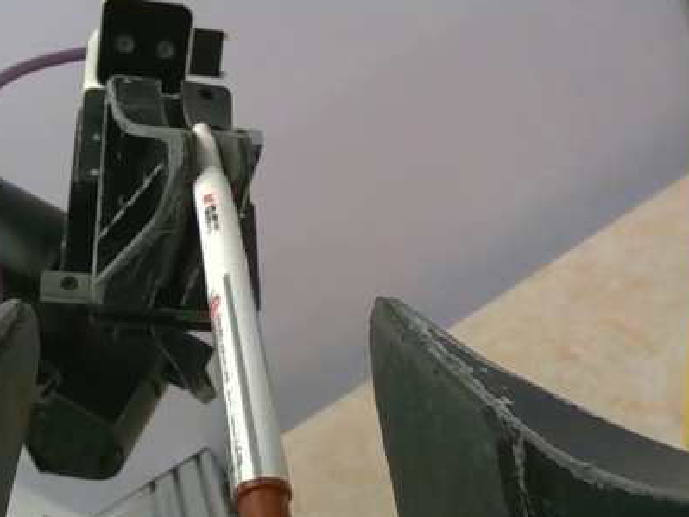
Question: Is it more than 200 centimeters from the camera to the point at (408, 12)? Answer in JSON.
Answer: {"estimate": false}

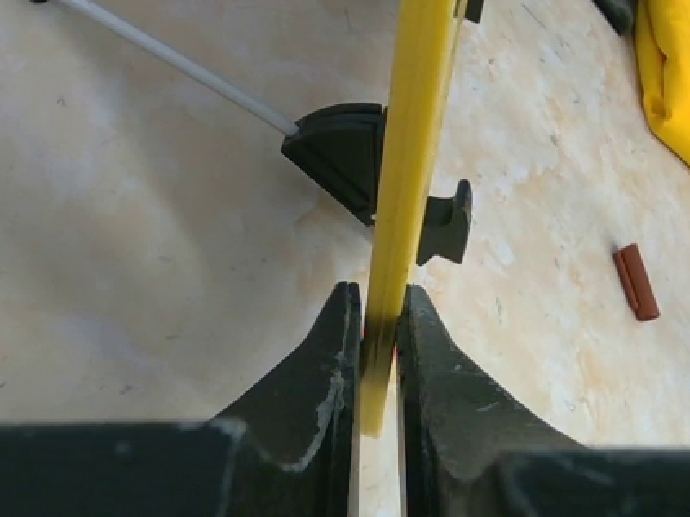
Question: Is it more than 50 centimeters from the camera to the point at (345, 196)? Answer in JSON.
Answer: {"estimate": false}

